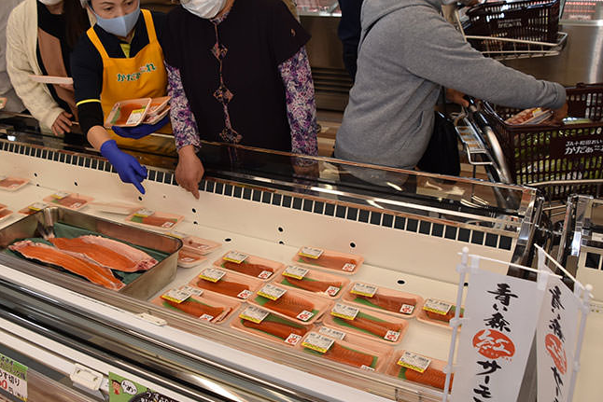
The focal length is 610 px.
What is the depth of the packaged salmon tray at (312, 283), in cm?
159.3
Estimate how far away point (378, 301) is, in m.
1.493
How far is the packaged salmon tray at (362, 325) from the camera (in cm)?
140.5
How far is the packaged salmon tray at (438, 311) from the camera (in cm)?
140.9
